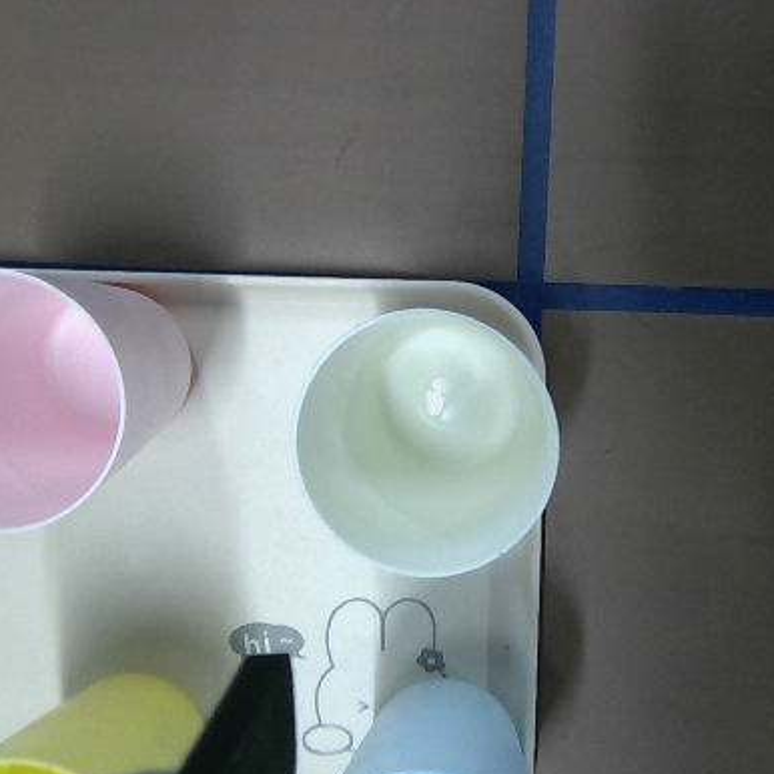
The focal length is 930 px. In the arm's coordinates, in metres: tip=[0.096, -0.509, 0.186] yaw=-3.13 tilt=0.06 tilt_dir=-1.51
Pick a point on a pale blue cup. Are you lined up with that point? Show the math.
Pale blue cup: at (440, 754)
Going straight down, the gripper lands at: (553, 460)
Gap right in the picture ≈ -0.039 m
Gap up in the picture ≈ -0.080 m
Picture right, in the arm's axes = (cos(yaw), sin(yaw)) = (cos(-3.13), sin(-3.13)) = (-1.000, -0.012)
Picture up, in the arm's axes = (-sin(yaw), cos(yaw)) = (0.012, -1.000)
Move = gap right × picture right + gap up × picture up = -0.039 × (-1.000, -0.012) + (-0.080) × (0.012, -1.000) = (0.038, 0.080) m
Goal = tip + move = (0.096, -0.509) + (0.038, 0.080) = (0.134, -0.429) m
Distance to move = √(0.038² + 0.080²) = 0.089 m
Lined up (within 0.02 m)? 0.089 ≥ 0.02, so no
